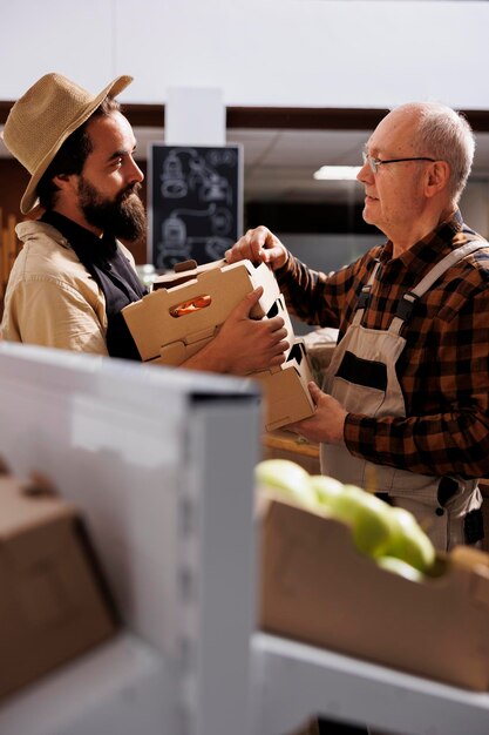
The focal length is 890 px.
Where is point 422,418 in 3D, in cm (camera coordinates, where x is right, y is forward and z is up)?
(41, 206, -12)

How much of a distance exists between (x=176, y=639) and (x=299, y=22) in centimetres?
635

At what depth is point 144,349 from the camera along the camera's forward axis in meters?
2.05

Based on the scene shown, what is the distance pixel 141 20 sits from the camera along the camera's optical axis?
6.42m

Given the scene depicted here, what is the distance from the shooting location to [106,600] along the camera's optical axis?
905 mm

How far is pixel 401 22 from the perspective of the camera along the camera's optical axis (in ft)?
21.4

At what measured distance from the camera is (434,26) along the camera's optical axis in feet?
21.5

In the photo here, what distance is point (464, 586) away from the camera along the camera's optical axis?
1077 mm

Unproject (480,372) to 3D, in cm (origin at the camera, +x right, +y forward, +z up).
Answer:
(53, 201, -1)

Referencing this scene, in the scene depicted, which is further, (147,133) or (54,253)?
(147,133)

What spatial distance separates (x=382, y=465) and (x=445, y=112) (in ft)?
2.98

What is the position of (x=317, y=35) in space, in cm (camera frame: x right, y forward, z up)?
(53, 654, 243)

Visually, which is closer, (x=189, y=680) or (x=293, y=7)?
(x=189, y=680)

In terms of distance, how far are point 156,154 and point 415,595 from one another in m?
5.59

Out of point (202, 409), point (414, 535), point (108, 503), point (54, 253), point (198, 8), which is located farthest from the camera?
point (198, 8)

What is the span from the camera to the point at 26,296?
6.66 ft

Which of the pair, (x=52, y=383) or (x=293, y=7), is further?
(x=293, y=7)

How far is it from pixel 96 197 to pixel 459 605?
165 centimetres

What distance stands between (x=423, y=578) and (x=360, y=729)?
1.07 meters

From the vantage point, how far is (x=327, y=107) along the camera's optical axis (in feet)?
21.9

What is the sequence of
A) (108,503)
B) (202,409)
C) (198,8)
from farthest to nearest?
(198,8) → (108,503) → (202,409)

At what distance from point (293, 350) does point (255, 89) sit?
4.74 meters

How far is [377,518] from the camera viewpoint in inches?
42.2
